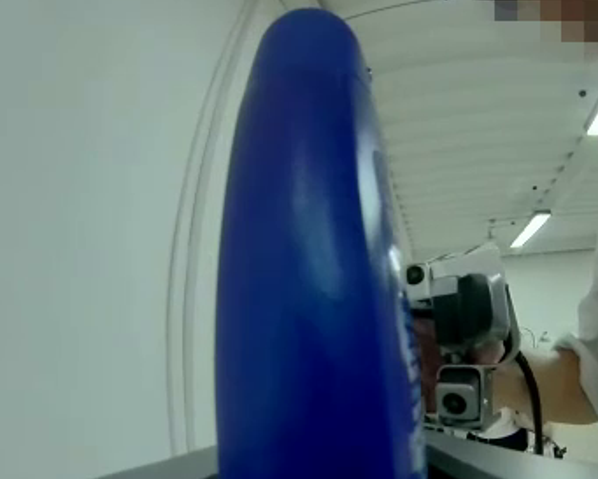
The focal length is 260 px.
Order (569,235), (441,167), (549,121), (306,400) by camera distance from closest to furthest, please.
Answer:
(306,400) < (549,121) < (441,167) < (569,235)

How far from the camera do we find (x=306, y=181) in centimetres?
6.7

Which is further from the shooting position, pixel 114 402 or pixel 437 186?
pixel 437 186

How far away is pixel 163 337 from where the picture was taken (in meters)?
0.47

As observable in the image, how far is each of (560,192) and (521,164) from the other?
2.558ft

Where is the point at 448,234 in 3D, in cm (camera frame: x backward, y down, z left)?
(-405.3, -16.8, -247.5)

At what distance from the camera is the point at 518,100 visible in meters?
1.67

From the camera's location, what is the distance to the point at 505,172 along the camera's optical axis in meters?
2.48

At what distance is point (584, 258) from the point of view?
306.7cm

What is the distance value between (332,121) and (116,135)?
0.55 m

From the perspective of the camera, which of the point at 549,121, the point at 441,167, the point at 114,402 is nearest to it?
the point at 114,402

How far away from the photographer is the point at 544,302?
127.38 inches

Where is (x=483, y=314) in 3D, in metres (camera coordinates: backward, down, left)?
(-0.114, 0.036, -0.096)

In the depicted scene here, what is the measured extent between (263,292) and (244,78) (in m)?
0.93

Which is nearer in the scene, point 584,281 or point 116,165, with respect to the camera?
point 116,165

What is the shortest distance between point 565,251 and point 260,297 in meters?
5.67

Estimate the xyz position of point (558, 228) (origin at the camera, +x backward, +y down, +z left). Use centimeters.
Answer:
(-302.7, -38.9, -396.8)

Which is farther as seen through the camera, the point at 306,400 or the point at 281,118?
the point at 281,118

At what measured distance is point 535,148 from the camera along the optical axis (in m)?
2.04

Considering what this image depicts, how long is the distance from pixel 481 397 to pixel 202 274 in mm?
523

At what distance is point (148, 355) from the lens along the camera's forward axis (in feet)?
1.39

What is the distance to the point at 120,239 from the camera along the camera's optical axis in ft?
1.45

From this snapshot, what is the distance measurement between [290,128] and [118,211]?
493 mm
